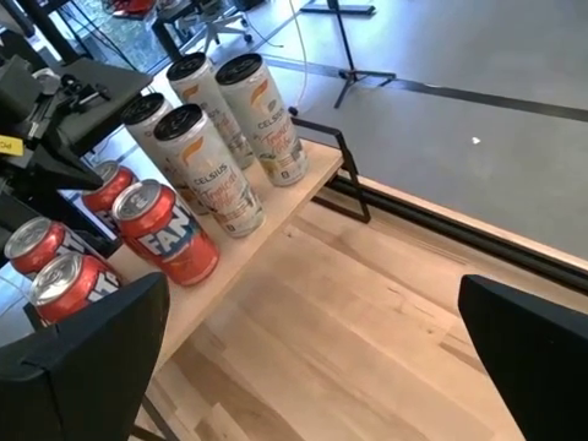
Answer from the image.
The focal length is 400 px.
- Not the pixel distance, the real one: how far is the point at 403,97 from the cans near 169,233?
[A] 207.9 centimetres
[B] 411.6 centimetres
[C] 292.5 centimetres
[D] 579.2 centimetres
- A
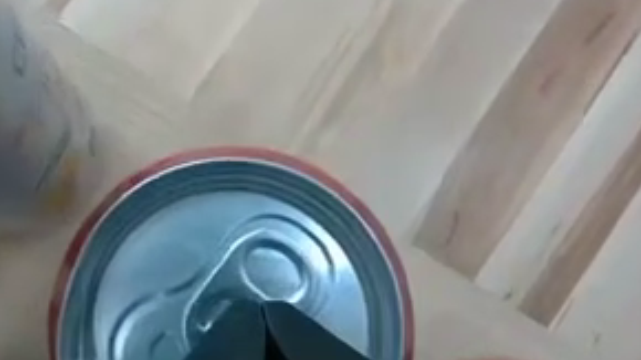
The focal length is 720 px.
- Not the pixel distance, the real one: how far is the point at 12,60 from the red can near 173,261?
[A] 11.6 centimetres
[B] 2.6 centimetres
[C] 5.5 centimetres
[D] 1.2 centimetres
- C
